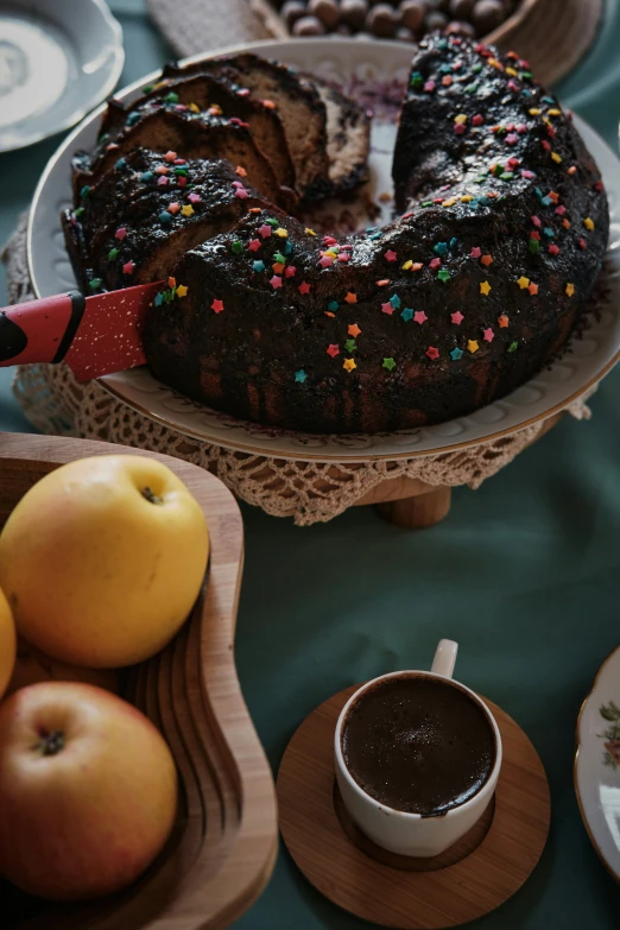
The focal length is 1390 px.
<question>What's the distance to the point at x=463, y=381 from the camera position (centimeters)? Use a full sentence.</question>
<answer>From the look of it, the point at x=463, y=381 is 60.9 centimeters from the camera.</answer>
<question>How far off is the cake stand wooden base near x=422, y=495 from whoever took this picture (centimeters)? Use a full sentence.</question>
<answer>The camera is separated from the cake stand wooden base near x=422, y=495 by 62.5 centimeters.</answer>
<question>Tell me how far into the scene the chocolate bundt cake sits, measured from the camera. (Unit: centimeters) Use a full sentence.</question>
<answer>The chocolate bundt cake has a depth from the camera of 59.9 centimeters.</answer>
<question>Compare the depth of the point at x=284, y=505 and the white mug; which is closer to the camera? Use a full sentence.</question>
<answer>When the point at x=284, y=505 and the white mug are compared by distance to the camera, the closer is the white mug.</answer>
